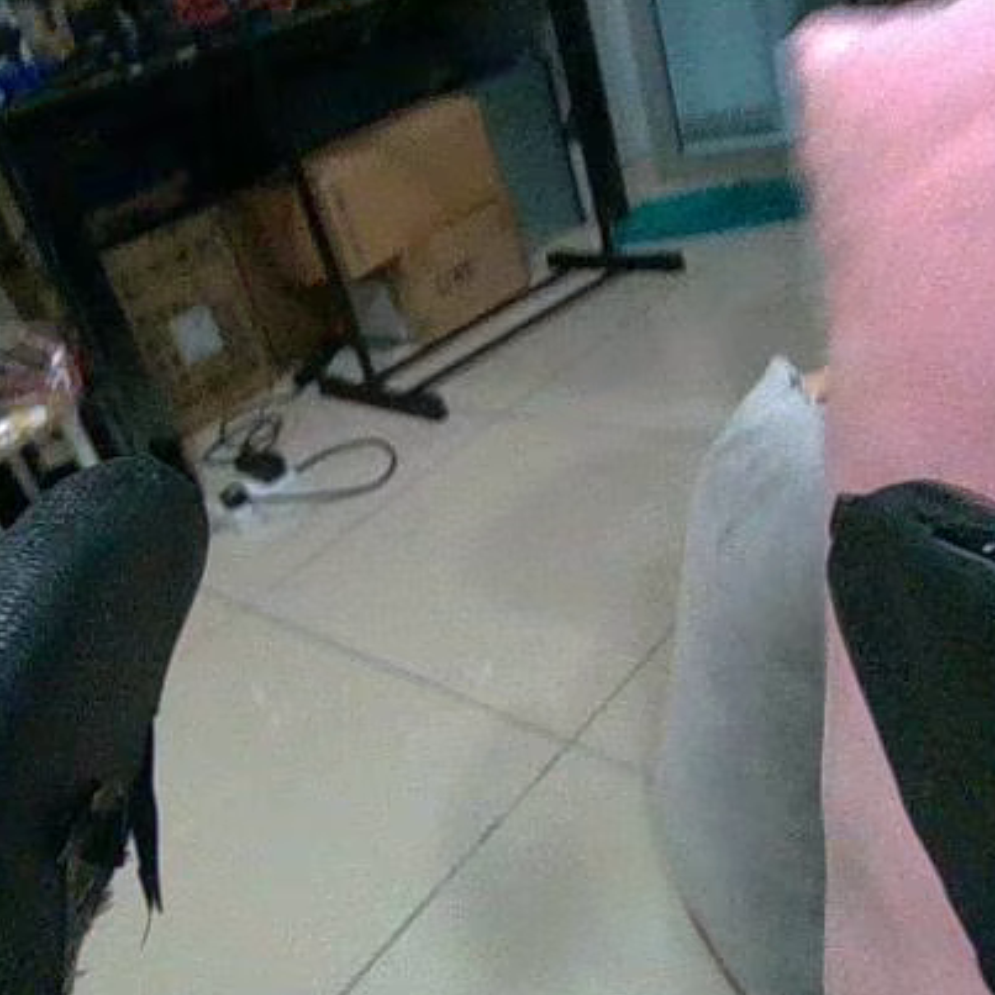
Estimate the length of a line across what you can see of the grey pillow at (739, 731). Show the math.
True size ≈ 39.2 cm
Opposite edges: (736, 983), (743, 400)
Size in the image = √((743 − 736)² + (983 − 400)²) = 583 px
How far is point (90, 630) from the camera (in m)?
0.071
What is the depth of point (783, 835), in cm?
60.9
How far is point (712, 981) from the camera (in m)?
0.714
